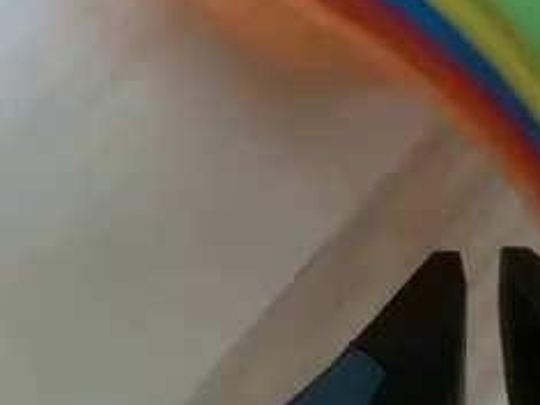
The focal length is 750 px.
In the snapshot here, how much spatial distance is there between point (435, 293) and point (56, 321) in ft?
0.20

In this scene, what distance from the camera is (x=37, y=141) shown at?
11.6 centimetres

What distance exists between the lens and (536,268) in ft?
0.31

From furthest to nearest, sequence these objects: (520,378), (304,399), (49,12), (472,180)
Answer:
(472,180) > (49,12) > (520,378) > (304,399)

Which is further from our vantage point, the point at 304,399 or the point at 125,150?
the point at 125,150

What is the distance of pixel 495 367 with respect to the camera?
0.462ft

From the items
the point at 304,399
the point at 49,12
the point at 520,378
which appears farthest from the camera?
the point at 49,12

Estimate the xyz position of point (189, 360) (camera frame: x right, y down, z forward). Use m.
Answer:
(-0.012, 0.025, 0.124)

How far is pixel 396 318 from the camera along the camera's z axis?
0.08 meters

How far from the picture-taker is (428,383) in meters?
0.07

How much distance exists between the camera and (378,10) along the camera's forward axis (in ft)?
0.26

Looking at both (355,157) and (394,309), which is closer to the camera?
(394,309)

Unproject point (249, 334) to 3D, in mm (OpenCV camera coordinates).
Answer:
(-3, 22, 127)

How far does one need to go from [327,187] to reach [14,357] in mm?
54

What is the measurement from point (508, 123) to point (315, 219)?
5.3 cm

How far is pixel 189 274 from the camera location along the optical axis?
0.12 m

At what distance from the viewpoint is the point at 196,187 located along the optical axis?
0.12 m

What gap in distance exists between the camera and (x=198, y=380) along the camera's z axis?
0.409ft

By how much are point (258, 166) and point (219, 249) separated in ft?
0.05

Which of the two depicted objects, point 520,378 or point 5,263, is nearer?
point 520,378

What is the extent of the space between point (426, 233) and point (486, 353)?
0.03 meters

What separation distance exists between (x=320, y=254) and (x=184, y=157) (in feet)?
0.09

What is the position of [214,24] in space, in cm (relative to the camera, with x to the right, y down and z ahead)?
(-0.9, -2.9, 12.3)
